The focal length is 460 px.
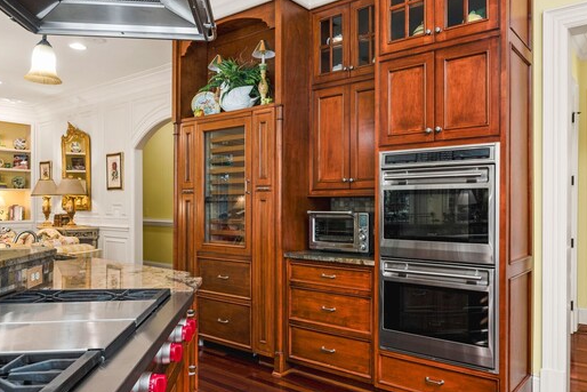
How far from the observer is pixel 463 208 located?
99.0 inches

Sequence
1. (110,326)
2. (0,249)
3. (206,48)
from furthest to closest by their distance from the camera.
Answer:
(206,48)
(0,249)
(110,326)

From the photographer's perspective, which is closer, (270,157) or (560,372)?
(560,372)

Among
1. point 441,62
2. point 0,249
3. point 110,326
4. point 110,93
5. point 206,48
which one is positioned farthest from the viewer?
point 110,93

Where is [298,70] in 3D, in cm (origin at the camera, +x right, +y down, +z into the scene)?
(4, -94, 349)

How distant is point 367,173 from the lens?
10.7 feet

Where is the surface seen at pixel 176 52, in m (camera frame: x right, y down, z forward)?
(-1.01, -1.25, 4.08)

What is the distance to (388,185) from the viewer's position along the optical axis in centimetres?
280

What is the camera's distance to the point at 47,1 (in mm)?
1455

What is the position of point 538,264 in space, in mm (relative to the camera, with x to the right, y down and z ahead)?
(1523, 426, 2796)

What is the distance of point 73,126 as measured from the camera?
713cm

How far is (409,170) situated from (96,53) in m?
4.01

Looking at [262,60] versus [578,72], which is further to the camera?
[578,72]

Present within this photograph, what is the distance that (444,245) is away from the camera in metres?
2.56

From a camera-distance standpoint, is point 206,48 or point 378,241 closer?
point 378,241

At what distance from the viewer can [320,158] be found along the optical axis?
3534 millimetres

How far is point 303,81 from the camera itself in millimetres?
3529

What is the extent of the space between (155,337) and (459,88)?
6.94 feet

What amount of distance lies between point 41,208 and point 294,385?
6223 mm

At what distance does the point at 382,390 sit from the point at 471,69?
6.54ft

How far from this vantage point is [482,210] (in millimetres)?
2442

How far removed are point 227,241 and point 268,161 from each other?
30.4 inches

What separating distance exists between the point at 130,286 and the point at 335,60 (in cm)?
237
